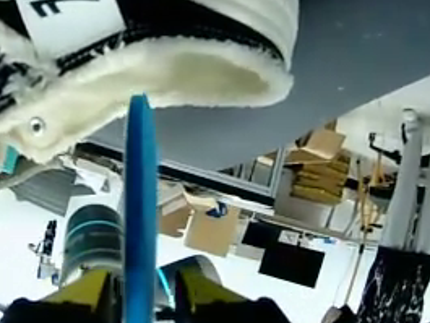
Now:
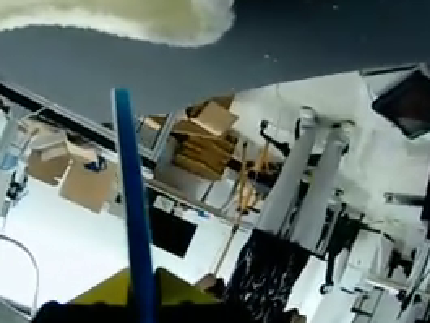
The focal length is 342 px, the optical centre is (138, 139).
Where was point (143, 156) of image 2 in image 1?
[260, 195]
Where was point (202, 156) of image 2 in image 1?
[318, 182]
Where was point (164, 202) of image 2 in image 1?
[289, 235]
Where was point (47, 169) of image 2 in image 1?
[170, 223]
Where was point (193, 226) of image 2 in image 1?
[321, 254]
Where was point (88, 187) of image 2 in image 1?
[212, 233]
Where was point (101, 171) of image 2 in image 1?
[222, 216]
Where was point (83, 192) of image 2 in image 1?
[208, 239]
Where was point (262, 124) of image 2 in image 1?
[369, 137]
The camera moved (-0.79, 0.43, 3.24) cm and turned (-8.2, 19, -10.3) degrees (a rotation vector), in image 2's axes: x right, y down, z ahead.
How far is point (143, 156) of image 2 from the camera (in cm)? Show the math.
Same point in image 1: (260, 195)
Lens distortion: too large to triangulate
Depth ≈ 144.4 cm
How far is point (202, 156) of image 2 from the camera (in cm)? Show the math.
Same point in image 1: (318, 182)
Lens distortion: too large to triangulate
Depth ≈ 295.2 cm
